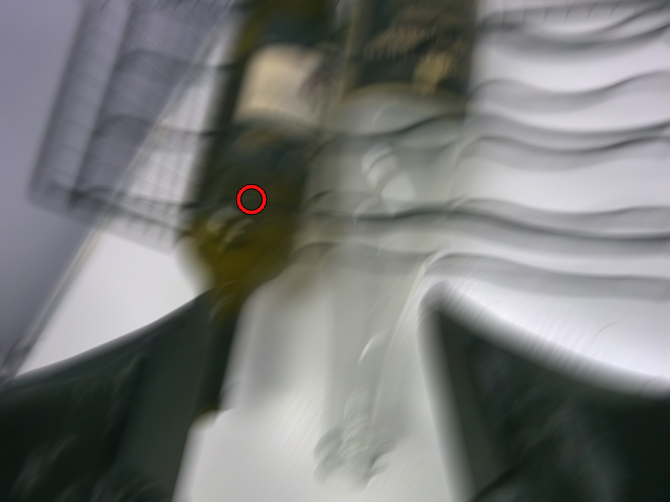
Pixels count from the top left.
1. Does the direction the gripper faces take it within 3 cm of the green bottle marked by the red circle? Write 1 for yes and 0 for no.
0
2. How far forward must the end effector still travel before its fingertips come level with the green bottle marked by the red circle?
Still 9.9 cm.
